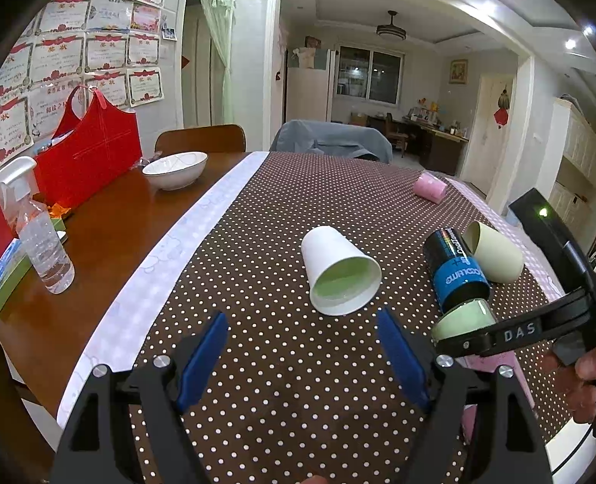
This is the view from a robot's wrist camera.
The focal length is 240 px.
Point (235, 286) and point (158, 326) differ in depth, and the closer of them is point (158, 326).
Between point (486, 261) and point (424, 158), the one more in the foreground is point (486, 261).
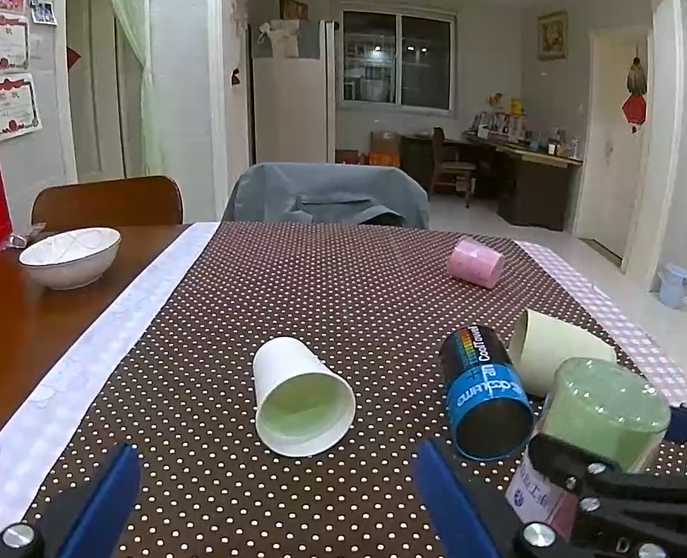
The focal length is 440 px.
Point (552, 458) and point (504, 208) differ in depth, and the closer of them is point (552, 458).
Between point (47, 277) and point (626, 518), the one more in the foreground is point (626, 518).
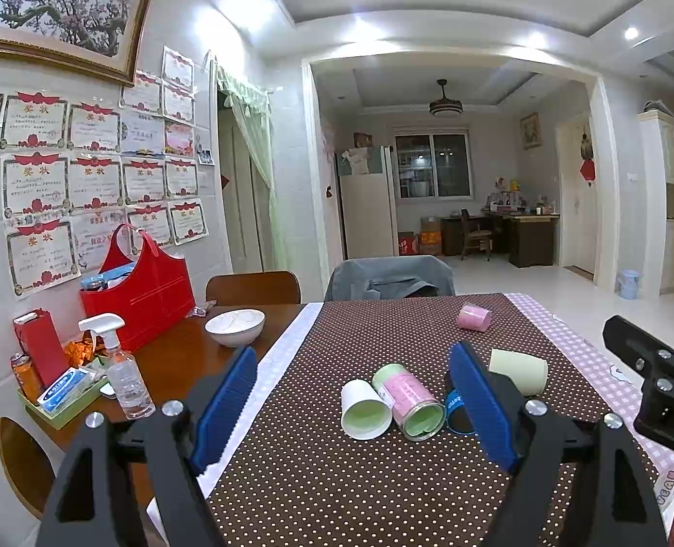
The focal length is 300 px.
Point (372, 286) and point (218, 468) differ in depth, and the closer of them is point (218, 468).
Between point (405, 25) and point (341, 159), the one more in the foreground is point (405, 25).
